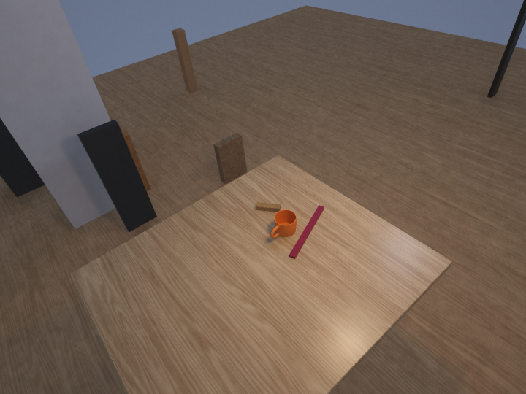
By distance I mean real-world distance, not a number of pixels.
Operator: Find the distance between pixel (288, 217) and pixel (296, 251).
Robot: about 14 centimetres
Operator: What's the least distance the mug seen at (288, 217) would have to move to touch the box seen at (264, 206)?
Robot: about 5 centimetres
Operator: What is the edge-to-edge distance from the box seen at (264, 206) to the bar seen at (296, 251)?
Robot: about 12 centimetres
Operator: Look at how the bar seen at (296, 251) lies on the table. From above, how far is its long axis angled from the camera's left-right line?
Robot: about 61°
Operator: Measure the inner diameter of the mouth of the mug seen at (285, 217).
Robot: about 7 centimetres
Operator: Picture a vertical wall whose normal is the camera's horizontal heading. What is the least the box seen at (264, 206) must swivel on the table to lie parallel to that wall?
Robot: about 12°
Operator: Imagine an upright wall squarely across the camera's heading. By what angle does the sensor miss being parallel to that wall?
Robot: about 42°
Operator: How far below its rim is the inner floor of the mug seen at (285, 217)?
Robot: about 6 centimetres
